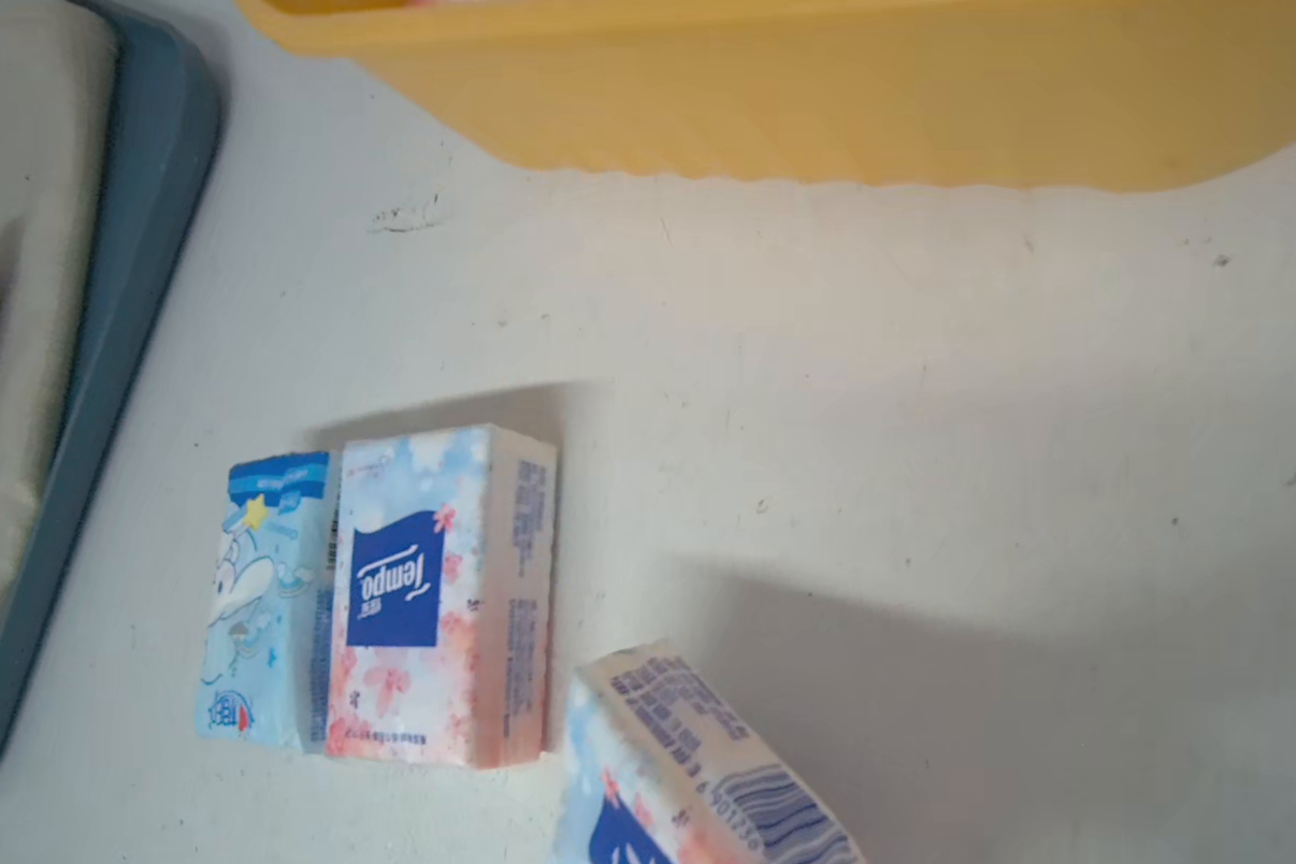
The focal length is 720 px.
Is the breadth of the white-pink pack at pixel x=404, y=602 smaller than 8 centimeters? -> Yes
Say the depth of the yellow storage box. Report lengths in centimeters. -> 12.5 centimeters
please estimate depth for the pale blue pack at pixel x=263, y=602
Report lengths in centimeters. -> 18.3 centimeters
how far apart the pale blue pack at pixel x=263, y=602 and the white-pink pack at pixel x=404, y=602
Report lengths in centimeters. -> 4.8 centimeters
